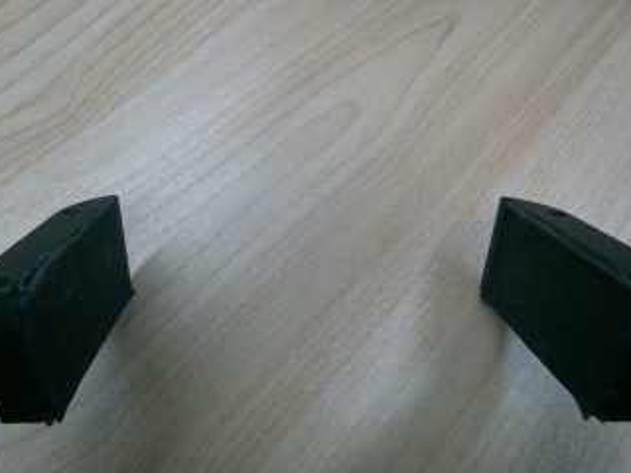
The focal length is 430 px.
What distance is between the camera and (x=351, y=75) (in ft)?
0.417

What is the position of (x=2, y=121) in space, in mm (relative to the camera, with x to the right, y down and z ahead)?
(-86, -32, 111)

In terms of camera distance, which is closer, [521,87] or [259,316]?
[259,316]

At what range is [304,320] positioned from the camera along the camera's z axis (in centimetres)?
9.8

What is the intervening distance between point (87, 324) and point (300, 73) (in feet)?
0.303

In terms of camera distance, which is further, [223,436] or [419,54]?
[419,54]

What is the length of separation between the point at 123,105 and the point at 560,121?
0.408 feet

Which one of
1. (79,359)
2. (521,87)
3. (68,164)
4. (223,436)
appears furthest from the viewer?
(521,87)

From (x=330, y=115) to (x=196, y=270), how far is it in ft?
0.188

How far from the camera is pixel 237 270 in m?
0.101

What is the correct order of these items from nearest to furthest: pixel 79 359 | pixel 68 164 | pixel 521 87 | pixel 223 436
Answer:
pixel 79 359 < pixel 223 436 < pixel 68 164 < pixel 521 87

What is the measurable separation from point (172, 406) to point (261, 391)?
0.75 inches

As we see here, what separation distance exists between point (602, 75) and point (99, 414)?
0.165 meters

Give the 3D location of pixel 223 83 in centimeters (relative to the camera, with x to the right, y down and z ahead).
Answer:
(-2.7, -4.4, 12.2)

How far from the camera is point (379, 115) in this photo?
123mm

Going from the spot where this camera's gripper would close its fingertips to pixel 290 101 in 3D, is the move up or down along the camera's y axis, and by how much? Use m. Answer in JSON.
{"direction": "up", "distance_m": 0.034}

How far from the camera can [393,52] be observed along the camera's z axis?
13.2cm

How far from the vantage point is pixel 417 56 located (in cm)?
13.2

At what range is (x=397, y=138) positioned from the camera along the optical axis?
0.120 m

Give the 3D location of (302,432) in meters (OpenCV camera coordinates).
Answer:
(-0.003, 0.041, 0.089)

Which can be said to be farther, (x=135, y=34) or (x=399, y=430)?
(x=135, y=34)

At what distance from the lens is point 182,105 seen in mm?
118

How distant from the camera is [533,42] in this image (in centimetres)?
13.9

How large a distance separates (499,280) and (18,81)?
0.452 feet

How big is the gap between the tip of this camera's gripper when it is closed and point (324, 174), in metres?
0.015

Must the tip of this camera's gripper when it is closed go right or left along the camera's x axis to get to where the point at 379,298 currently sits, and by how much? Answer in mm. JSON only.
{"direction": "right", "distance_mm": 19}

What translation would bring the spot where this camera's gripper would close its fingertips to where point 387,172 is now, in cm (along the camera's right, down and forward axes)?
(2.3, -1.2, 0.8)
